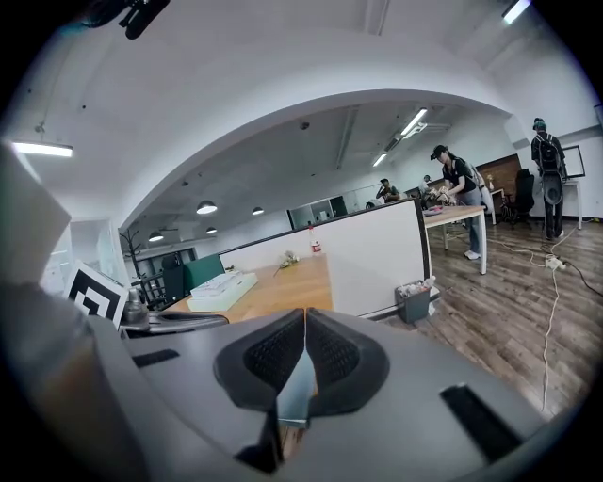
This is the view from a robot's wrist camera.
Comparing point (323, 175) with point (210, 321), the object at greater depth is point (323, 175).
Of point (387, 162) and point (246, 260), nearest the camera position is point (246, 260).
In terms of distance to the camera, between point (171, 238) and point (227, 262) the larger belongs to point (171, 238).
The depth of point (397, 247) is 102 cm.
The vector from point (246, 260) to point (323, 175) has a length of 502 cm.
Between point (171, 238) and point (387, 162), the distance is 880 cm.
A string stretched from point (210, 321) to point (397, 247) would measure 122 cm.
